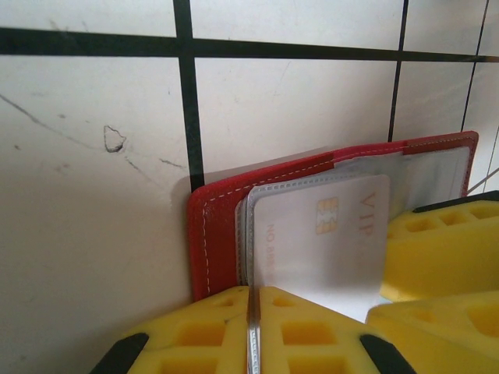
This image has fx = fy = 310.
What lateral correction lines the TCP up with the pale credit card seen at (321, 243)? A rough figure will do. 2 cm to the right
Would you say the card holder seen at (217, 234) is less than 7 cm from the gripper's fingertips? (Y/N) Y
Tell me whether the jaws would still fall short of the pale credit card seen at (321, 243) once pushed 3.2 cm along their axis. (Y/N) N
